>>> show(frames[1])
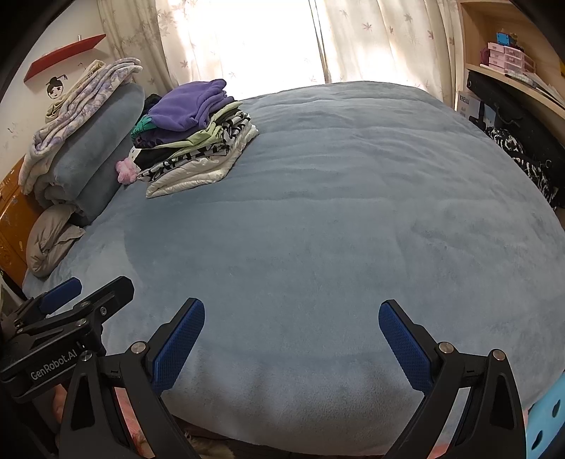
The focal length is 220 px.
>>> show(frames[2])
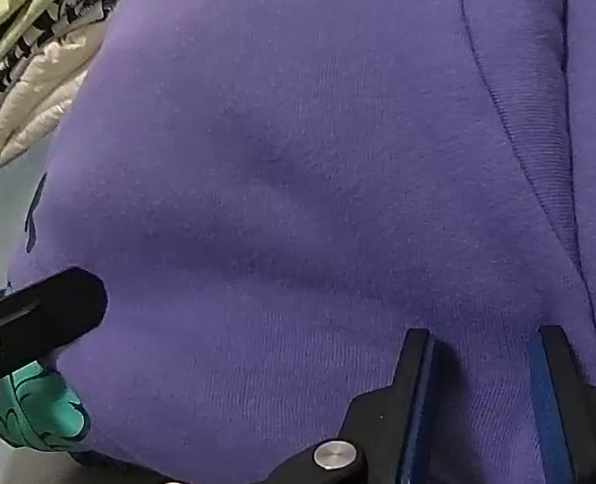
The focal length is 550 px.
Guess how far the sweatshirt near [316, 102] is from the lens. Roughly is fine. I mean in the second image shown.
Roughly 0.13 meters from the viewpoint.
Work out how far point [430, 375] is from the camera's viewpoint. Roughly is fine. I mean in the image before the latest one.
0.05 meters.
